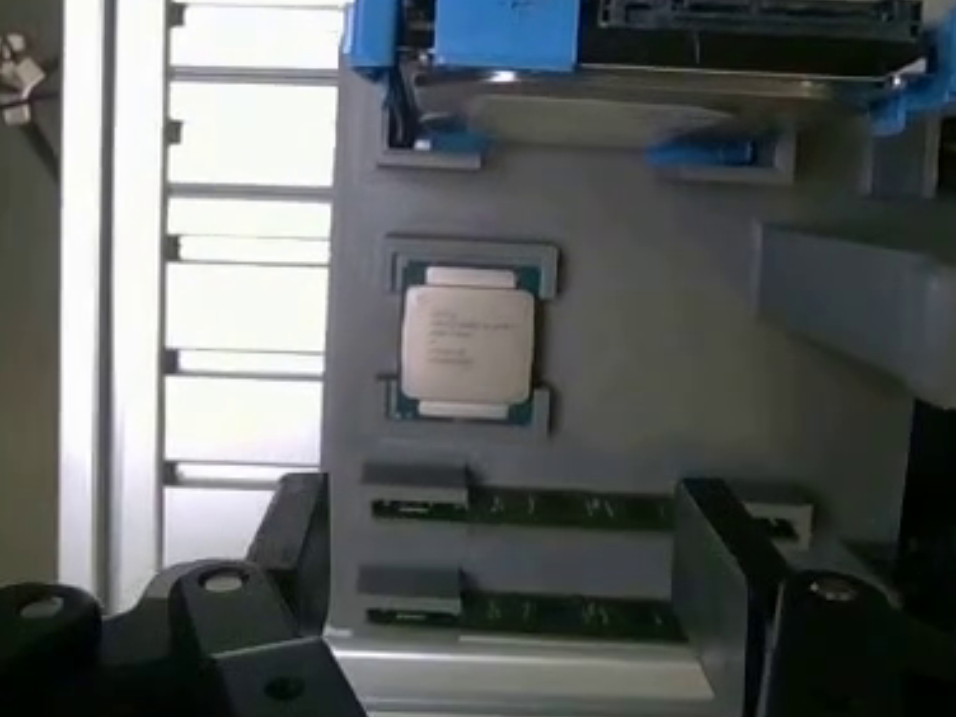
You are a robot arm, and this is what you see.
(1) Judging by the image, how wide do you think the small square silver-topped cpu is in inches? Digits only.
Solution: 1.6
(2) What's the depth to the small square silver-topped cpu in inches? Digits only.
Solution: 12.8
